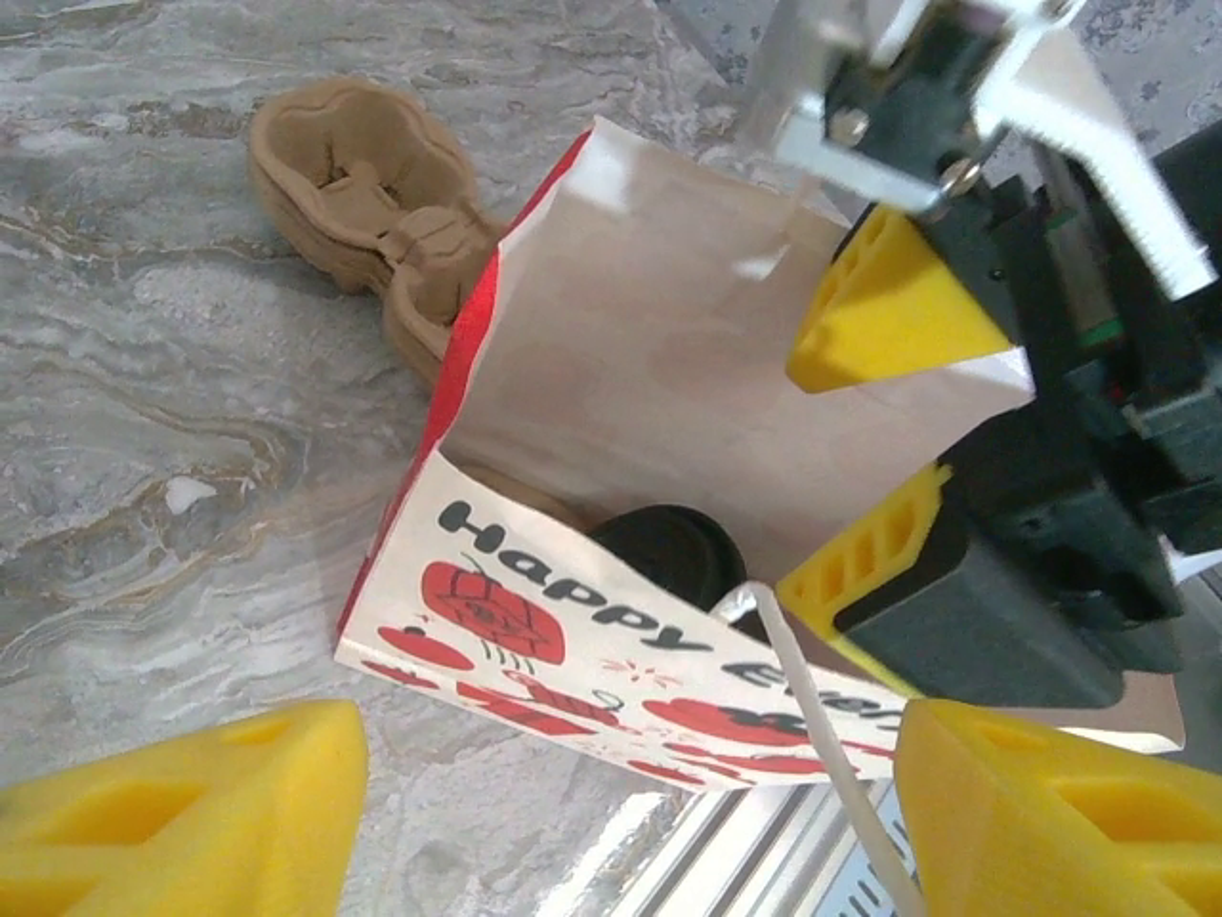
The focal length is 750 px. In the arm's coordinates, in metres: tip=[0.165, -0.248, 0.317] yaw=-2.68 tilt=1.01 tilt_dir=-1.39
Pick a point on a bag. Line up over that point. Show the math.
Bag: at (613, 371)
Going straight down, the gripper lands at: (358, 829)
Error right in the picture: about 0.054 m
Error up in the picture: about 0.161 m
Picture right, in the arm's axes = (cos(yaw), sin(yaw)) = (cos(-2.68), sin(-2.68)) = (-0.895, -0.445)
Picture up, in the arm's axes = (-sin(yaw), cos(yaw)) = (0.445, -0.895)
Move = error right * picture right + error up * picture up = 0.054 * (-0.895, -0.445) + 0.161 * (0.445, -0.895) = (0.023, -0.168) m
Target = tip + move = (0.165, -0.248) + (0.023, -0.168) = (0.188, -0.416) m
Length of the move = sqrt(0.023^2 + (-0.168)^2) = 0.170 m
Lined up already (within 0.02 m)? 0.170 >= 0.02, so no
